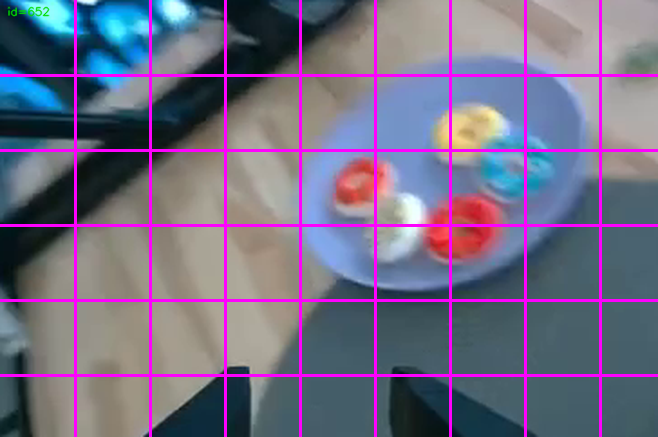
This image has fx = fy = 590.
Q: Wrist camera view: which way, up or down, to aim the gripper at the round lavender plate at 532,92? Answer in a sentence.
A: For pointing at the round lavender plate at 532,92, the required shift in the wrist image is up.
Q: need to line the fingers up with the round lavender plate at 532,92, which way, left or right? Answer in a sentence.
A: The lateral correction needed for the round lavender plate at 532,92 is to the right.
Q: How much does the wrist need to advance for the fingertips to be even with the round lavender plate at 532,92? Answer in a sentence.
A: Counting only the direction the gripper points, the round lavender plate at 532,92 is ahead of the jaw tips by 324 mm.
